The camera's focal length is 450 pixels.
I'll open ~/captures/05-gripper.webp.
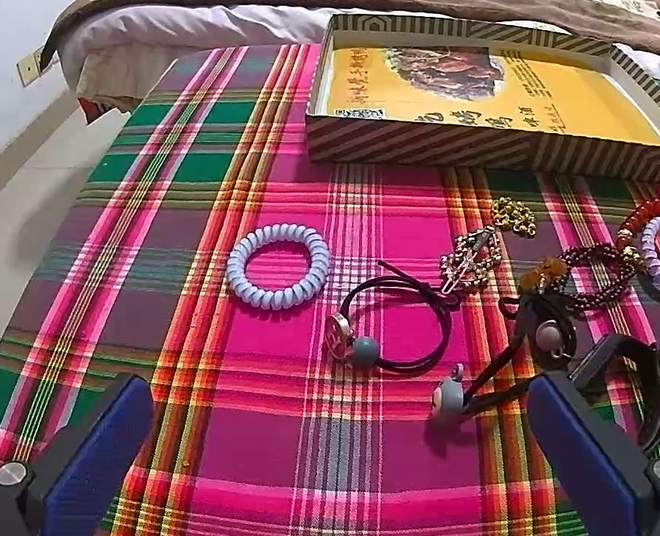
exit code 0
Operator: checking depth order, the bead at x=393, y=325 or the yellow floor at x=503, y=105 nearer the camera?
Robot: Measured from the camera, the closer of the bead at x=393, y=325 and the yellow floor at x=503, y=105 is the bead.
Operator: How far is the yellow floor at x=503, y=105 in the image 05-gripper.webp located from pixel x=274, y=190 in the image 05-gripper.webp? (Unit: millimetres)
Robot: Taking depth into account, the yellow floor at x=503, y=105 in the image 05-gripper.webp and pixel x=274, y=190 in the image 05-gripper.webp are 210 millimeters apart.
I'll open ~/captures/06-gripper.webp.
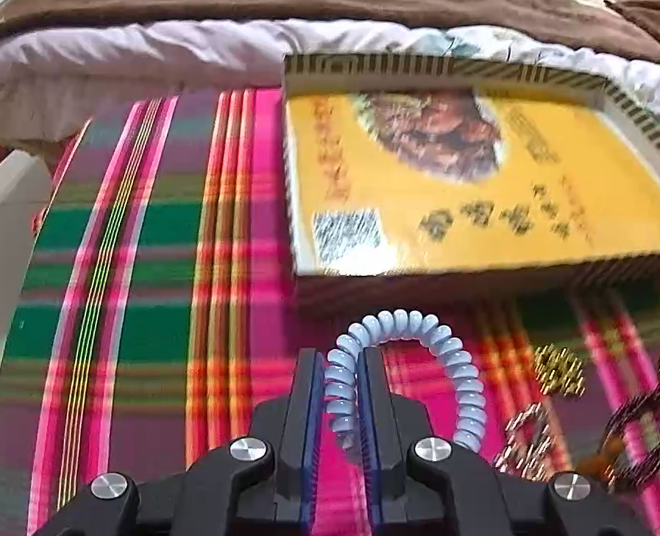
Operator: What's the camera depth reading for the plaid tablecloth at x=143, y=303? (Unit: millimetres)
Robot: The plaid tablecloth at x=143, y=303 appears at a camera distance of 226 millimeters.
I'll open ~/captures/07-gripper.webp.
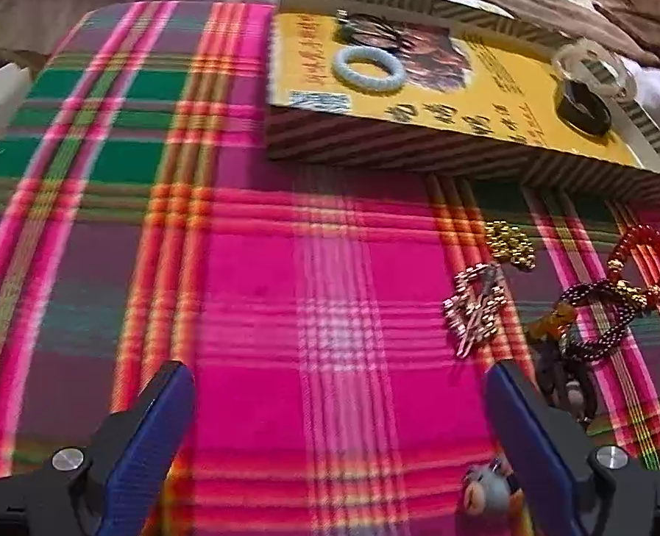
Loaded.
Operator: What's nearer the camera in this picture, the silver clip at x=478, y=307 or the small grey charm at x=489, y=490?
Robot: Between the small grey charm at x=489, y=490 and the silver clip at x=478, y=307, the nearer to the camera turns out to be the small grey charm.
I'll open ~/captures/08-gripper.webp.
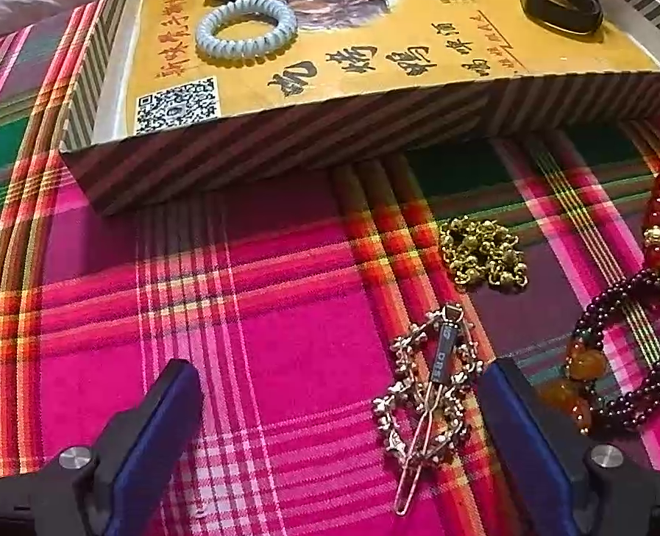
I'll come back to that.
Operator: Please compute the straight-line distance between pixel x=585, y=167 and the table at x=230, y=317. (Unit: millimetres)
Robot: The table at x=230, y=317 lies at a distance from pixel x=585, y=167 of about 150 millimeters.
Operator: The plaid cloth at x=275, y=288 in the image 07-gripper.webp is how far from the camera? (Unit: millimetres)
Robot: The distance between the lens and the plaid cloth at x=275, y=288 in the image 07-gripper.webp is 187 millimeters.
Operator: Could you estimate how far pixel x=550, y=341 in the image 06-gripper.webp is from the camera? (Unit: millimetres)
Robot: Looking through the camera, pixel x=550, y=341 in the image 06-gripper.webp is about 221 millimeters away.
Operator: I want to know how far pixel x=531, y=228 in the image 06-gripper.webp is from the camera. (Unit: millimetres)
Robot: The estimated depth of pixel x=531, y=228 in the image 06-gripper.webp from the camera is 266 millimeters.
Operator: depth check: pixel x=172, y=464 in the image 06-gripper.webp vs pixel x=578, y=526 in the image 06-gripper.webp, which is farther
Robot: Comparing pixel x=172, y=464 in the image 06-gripper.webp with pixel x=578, y=526 in the image 06-gripper.webp, the object at greater depth is pixel x=172, y=464 in the image 06-gripper.webp.
